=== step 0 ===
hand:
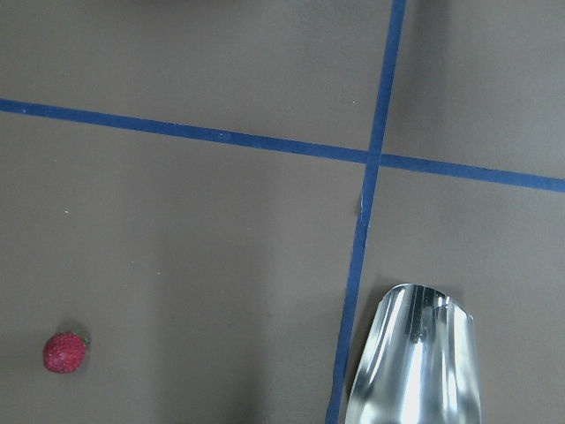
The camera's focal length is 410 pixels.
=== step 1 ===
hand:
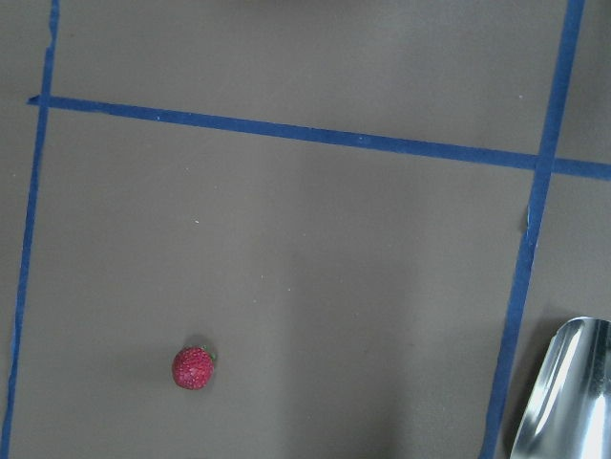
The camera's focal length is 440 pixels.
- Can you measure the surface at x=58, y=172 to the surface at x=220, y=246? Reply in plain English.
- My estimate is 16.0 cm.
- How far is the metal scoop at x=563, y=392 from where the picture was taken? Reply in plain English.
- It's 28.5 cm away.
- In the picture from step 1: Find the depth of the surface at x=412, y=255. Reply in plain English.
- I'd say 31.4 cm.
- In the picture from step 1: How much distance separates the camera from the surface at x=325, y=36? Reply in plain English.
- About 32.2 cm from the camera.
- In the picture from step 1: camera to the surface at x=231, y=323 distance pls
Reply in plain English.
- Approximately 34.7 cm.
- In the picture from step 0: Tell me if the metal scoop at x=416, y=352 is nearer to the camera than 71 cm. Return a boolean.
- true
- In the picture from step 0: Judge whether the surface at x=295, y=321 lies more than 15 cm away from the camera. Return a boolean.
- true
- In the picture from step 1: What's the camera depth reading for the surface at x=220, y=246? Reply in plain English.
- Maybe 34.7 cm.
